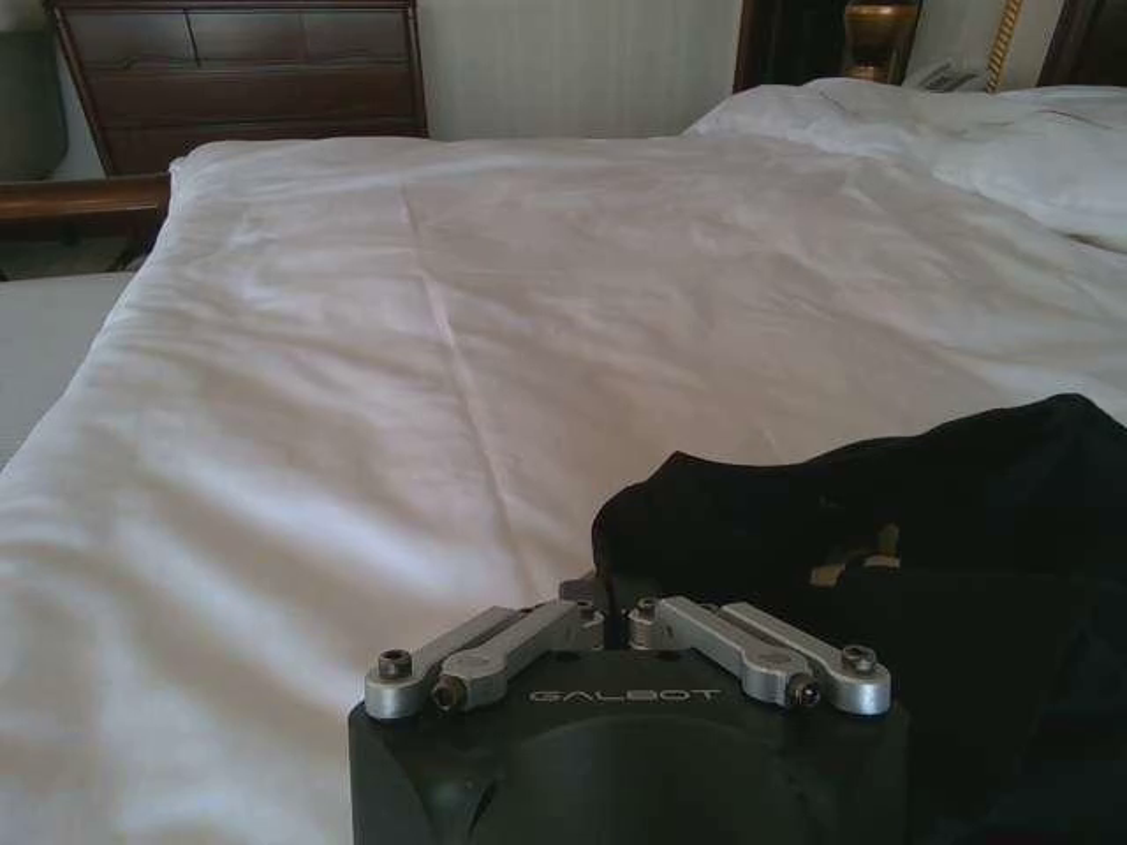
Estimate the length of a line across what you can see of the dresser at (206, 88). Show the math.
True size ≈ 113.9 cm
Endpoints: (76, 88), (421, 88)
Apparent size = 421 - 76 = 345 px
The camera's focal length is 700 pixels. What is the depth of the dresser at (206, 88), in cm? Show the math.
Distance = focal length * true size / apparent size = 700 * 113.9 / 345 = 231.1 cm
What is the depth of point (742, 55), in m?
3.235
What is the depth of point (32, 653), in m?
0.296
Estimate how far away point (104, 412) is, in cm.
47.2
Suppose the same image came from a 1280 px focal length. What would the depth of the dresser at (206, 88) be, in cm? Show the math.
Distance = focal length * true size / apparent size = 1280 * 113.9 / 345 = 422.6 cm
